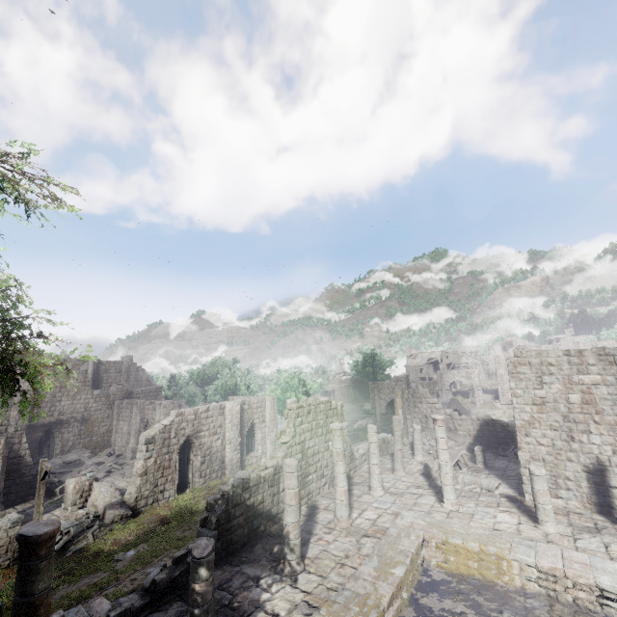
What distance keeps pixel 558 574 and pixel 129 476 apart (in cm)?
2961

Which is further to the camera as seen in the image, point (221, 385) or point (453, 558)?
point (221, 385)

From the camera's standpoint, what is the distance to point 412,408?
2723 cm

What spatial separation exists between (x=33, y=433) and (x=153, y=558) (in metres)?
26.2

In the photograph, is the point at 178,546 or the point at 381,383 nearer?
the point at 178,546

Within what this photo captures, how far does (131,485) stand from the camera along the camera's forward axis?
65.9ft

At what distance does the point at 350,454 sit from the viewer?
62.3 ft

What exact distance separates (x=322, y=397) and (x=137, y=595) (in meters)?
11.1

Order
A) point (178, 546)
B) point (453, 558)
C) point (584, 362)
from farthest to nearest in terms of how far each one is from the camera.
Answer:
point (178, 546) → point (584, 362) → point (453, 558)

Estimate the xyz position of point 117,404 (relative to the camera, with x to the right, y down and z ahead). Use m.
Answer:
(-23.20, 11.63, 37.41)

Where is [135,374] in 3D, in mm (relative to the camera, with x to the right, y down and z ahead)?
(-25540, 9747, 45531)

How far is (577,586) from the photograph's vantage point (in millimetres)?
8914

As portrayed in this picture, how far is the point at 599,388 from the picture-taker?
13469mm

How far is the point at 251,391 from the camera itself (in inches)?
1560

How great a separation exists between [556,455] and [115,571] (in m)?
20.5

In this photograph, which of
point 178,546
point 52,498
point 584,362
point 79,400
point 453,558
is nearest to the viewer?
point 453,558

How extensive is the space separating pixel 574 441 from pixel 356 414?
56.1m

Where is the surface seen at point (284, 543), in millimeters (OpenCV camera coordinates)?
(-783, 7782, 10227)

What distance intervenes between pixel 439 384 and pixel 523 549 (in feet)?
190

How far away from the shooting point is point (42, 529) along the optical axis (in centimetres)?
546

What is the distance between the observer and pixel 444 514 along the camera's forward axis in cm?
1331

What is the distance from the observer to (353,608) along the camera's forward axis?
321 inches

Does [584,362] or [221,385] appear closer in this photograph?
[584,362]
